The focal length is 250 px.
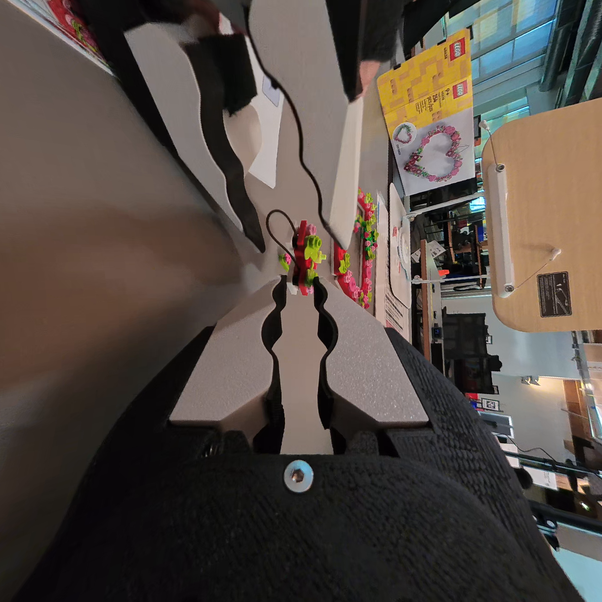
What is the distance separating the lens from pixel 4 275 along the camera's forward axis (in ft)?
0.26

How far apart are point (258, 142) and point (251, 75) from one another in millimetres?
33

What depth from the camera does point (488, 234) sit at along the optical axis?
427 mm

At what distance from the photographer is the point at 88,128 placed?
0.323ft

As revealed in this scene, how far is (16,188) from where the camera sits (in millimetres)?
82

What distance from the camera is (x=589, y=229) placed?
1.264ft

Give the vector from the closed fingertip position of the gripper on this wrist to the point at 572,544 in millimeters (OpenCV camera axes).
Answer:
(5301, 4774, 4786)

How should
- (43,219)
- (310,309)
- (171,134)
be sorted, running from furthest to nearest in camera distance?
(310,309)
(171,134)
(43,219)

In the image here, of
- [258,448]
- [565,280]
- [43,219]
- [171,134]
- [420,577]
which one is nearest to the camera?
[420,577]

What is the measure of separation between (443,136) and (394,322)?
372 mm

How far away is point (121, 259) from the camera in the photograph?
105mm

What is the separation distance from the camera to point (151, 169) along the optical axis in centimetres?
11.7

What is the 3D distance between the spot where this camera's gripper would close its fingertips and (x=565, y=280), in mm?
485

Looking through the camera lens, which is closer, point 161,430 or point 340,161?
point 161,430

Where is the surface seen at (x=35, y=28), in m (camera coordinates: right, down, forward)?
(-0.092, -0.094, 0.087)

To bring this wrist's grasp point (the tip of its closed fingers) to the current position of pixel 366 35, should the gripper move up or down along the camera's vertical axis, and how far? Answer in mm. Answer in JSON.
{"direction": "up", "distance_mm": 66}

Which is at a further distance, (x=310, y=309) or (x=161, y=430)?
(x=310, y=309)

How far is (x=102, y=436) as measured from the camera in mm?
95

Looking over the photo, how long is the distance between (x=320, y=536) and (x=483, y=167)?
0.55m

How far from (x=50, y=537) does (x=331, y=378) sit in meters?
0.11

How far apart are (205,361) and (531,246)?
53.0 centimetres

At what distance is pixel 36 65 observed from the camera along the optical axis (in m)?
0.09

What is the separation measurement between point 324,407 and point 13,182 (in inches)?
7.77

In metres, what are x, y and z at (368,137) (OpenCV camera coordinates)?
(0.108, -0.260, 0.401)

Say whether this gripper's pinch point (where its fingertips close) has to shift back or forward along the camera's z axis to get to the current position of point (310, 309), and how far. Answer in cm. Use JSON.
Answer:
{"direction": "forward", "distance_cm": 6.9}

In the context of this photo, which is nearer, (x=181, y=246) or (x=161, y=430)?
(x=161, y=430)

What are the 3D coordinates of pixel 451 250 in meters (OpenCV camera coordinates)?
(2.389, -0.798, 4.005)
